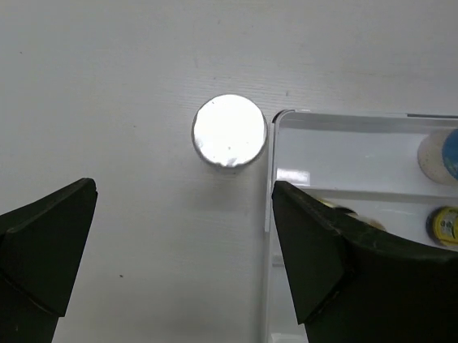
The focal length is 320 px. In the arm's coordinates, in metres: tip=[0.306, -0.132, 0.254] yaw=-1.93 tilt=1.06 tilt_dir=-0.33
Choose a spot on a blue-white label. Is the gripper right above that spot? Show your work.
Blue-white label: at (451, 146)
Where the gripper would land: (201, 199)
Error right in the picture ≈ 0.249 m
Error up in the picture ≈ 0.050 m
Picture right, in the arm's axes = (cos(yaw), sin(yaw)) = (cos(-1.93), sin(-1.93)) = (-0.352, -0.936)
Picture up, in the arm's axes = (-sin(yaw), cos(yaw)) = (0.936, -0.352)
Move = error right × picture right + error up × picture up = 0.249 × (-0.352, -0.936) + 0.050 × (0.936, -0.352) = (-0.041, -0.251) m
Goal = tip + move = (0.306, -0.132) + (-0.041, -0.251) = (0.265, -0.383) m
Length of the move = √((-0.041)² + (-0.251)²) = 0.254 m
Lined up (within 0.02 m)? 0.254 ≥ 0.02, so no
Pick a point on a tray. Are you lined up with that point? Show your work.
Tray: at (354, 160)
Where the gripper would land: (201, 199)
Error right in the picture ≈ 0.178 m
Error up in the picture ≈ 0.043 m
Picture right, in the arm's axes = (cos(yaw), sin(yaw)) = (cos(-1.93), sin(-1.93)) = (-0.352, -0.936)
Picture up, in the arm's axes = (-sin(yaw), cos(yaw)) = (0.936, -0.352)
Move = error right × picture right + error up × picture up = 0.178 × (-0.352, -0.936) + 0.043 × (0.936, -0.352) = (-0.022, -0.182) m
Goal = tip + move = (0.306, -0.132) + (-0.022, -0.182) = (0.284, -0.314) m
Length of the move = √((-0.022)² + (-0.182)²) = 0.183 m
Lined up (within 0.02 m)? 0.183 ≥ 0.02, so no
